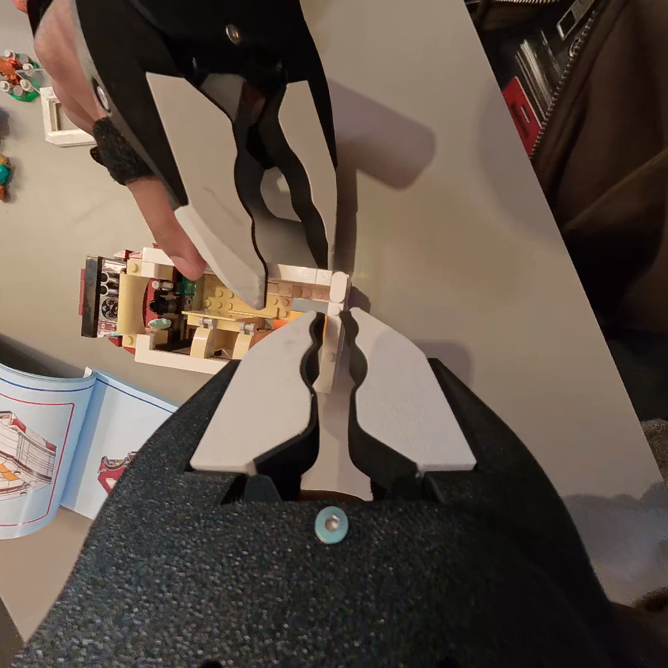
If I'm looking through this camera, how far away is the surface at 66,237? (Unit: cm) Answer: Its depth is about 22.8cm.
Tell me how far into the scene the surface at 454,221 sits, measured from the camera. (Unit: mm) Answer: Its depth is about 199mm.
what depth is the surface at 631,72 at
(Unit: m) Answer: That's 0.137m.
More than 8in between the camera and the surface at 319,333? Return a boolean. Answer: false
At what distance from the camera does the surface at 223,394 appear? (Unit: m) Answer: Around 0.081m.
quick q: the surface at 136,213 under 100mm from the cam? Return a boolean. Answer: false
